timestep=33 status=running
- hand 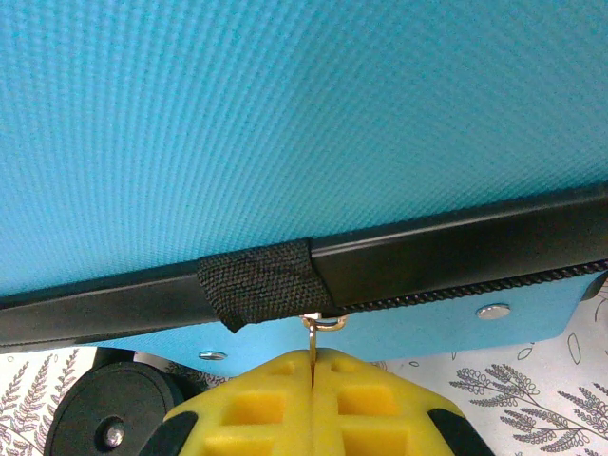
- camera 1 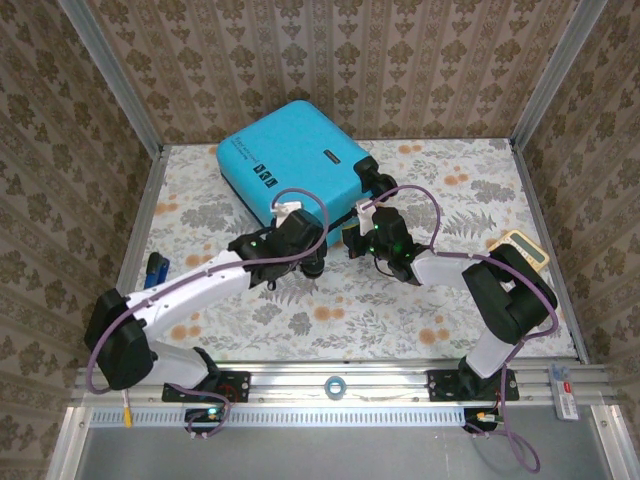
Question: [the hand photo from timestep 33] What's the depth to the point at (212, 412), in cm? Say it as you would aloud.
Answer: Six centimetres.

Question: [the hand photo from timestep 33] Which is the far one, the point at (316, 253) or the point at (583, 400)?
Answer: The point at (583, 400).

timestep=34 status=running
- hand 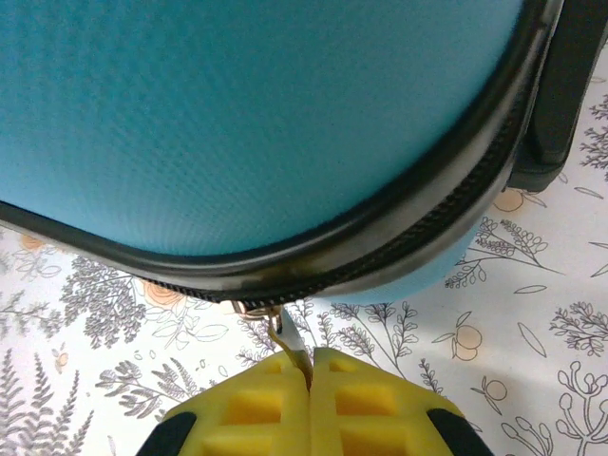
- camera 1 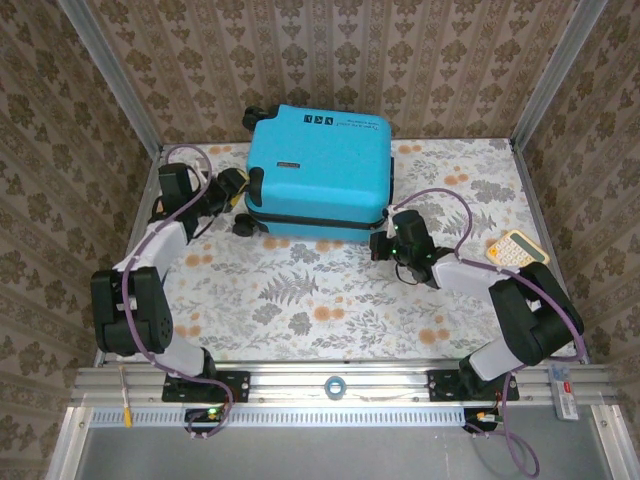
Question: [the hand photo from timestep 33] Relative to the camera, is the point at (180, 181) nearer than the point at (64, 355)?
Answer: Yes.

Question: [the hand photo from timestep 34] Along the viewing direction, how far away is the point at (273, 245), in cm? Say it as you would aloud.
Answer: Six centimetres.

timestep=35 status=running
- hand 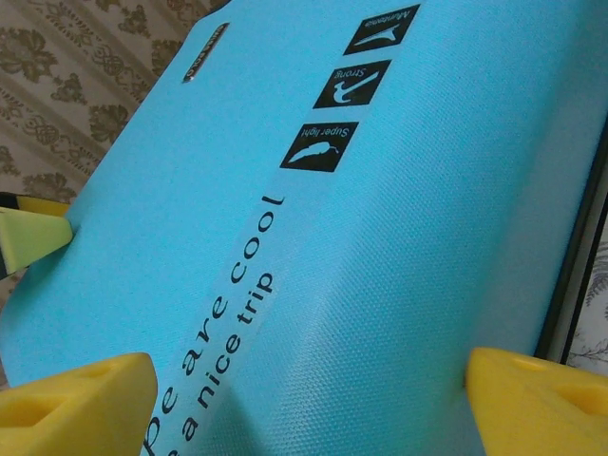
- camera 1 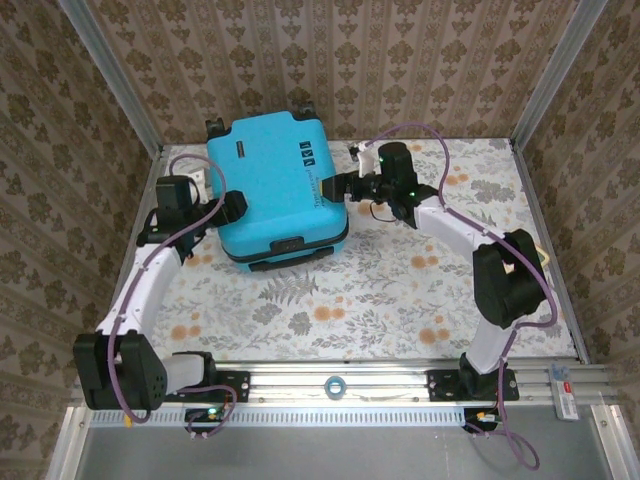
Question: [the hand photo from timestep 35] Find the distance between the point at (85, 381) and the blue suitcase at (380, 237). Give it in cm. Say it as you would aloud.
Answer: Seven centimetres.

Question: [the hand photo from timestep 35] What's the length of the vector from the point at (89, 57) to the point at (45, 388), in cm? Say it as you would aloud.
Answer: Sixty centimetres.

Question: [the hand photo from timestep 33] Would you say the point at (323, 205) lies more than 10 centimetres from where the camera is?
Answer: No.

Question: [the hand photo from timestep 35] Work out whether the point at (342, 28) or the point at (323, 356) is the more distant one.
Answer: The point at (342, 28).

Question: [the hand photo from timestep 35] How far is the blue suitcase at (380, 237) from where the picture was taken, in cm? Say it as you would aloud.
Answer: Nine centimetres.

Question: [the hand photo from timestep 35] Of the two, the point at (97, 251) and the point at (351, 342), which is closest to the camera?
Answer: The point at (351, 342).

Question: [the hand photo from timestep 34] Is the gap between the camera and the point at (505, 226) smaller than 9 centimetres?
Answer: No.

